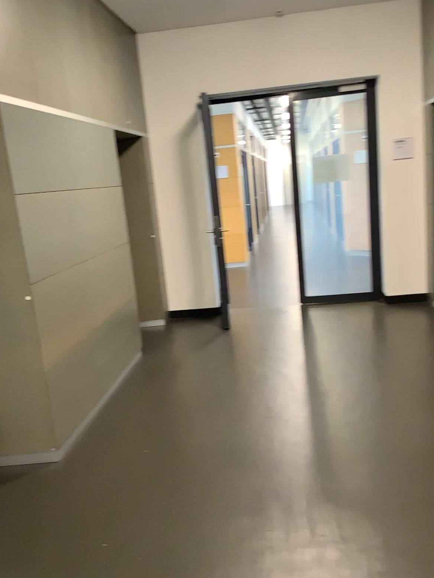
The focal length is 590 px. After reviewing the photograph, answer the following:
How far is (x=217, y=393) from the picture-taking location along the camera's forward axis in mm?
4407

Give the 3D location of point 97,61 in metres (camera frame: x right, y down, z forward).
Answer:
(-1.00, -1.90, 5.03)

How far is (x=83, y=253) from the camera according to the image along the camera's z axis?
4.40m

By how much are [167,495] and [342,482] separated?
2.94 ft

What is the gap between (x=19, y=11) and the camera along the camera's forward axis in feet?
11.7

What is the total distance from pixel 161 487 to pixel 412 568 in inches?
52.6

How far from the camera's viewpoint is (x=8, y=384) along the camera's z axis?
137 inches

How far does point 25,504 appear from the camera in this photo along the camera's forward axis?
3078 millimetres

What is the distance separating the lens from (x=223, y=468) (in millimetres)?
3248

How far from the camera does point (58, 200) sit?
157 inches

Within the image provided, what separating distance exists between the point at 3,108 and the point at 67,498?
6.91ft

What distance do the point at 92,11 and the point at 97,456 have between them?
3.69 metres

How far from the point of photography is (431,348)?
4.96m

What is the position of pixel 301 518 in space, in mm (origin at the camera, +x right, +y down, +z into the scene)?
(388, 1057, 2706)

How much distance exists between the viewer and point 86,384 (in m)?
4.21

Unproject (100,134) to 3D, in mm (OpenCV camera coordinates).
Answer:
(-954, -1269, 4906)

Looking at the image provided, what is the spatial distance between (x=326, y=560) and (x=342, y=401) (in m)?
1.70

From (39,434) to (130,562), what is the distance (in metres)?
1.31
